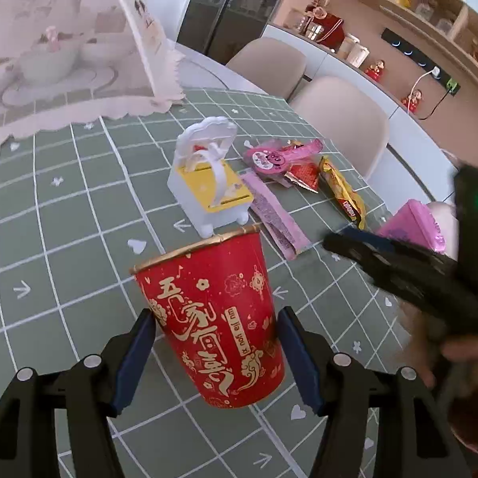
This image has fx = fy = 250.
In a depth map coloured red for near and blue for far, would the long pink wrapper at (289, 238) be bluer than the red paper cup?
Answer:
yes
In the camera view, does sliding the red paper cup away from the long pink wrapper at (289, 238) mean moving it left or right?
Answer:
left
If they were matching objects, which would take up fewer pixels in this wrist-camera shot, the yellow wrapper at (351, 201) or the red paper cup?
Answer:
the yellow wrapper
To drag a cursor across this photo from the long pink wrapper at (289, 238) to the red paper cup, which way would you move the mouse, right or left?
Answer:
left
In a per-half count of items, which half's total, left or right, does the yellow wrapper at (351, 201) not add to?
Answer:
left
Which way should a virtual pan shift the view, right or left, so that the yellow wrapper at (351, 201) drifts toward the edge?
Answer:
left
